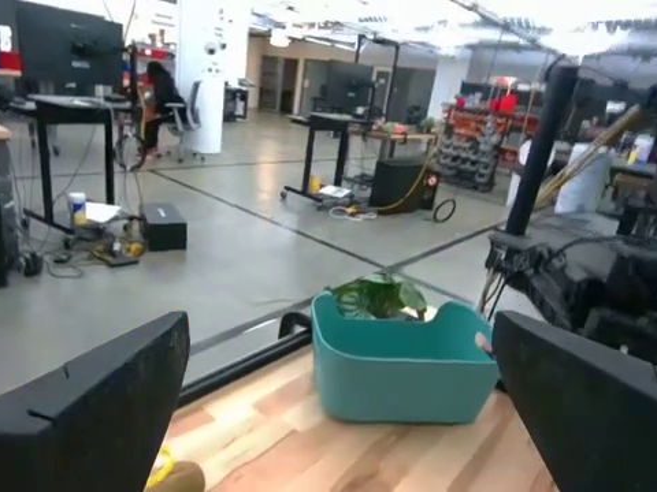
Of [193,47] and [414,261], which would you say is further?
[193,47]

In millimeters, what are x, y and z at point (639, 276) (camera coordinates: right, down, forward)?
(388, 39, 571)

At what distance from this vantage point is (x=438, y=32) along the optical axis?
235.05 inches

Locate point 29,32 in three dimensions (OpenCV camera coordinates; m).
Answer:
(-1.851, -1.326, 2.623)

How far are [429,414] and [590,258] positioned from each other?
324 millimetres

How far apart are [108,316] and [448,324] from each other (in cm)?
216.9

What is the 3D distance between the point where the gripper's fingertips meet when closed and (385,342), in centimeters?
68.3

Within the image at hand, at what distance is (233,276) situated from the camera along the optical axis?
10.155 ft

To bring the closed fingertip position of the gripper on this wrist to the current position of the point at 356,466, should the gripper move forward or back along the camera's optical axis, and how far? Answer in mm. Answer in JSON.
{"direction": "forward", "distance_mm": 438}

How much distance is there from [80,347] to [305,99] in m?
5.021

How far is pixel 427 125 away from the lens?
601.5 cm

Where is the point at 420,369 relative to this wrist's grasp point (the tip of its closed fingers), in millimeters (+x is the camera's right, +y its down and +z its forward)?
(116, 141, 473)

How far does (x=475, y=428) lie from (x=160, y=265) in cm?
280.6

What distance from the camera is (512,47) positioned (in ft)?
19.886

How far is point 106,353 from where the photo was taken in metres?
0.077

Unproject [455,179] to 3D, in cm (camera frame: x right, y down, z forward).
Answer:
(181.3, -95.7, 651.0)

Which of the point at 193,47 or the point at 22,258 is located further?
the point at 193,47

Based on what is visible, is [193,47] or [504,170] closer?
[193,47]

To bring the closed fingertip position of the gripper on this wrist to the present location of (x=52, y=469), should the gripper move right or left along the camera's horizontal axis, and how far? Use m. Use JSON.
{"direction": "left", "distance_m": 0.040}

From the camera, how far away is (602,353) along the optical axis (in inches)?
3.31

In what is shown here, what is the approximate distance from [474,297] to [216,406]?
3003mm

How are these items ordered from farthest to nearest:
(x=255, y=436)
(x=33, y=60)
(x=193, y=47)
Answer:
(x=193, y=47), (x=33, y=60), (x=255, y=436)

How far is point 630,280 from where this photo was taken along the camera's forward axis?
576 millimetres

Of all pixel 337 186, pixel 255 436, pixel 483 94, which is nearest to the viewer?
pixel 255 436

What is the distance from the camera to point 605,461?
0.075 m

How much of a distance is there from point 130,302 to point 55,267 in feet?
2.437

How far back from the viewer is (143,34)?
581.4 centimetres
